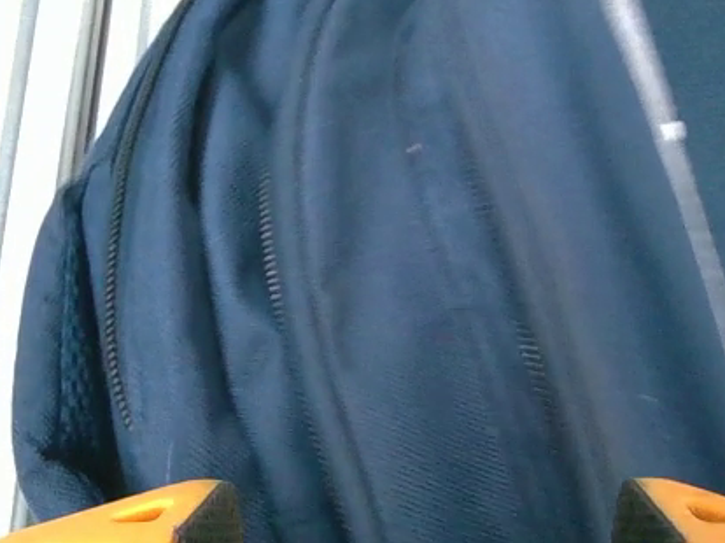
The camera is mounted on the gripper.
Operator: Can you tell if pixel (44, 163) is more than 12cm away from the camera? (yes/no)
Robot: Yes.
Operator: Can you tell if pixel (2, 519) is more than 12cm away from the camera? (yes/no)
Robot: Yes.
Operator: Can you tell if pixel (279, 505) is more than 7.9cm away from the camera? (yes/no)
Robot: Yes.
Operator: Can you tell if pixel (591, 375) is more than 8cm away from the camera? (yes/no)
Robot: Yes.
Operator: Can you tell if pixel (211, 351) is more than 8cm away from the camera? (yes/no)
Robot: Yes.
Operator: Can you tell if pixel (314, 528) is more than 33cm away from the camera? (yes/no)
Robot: No.
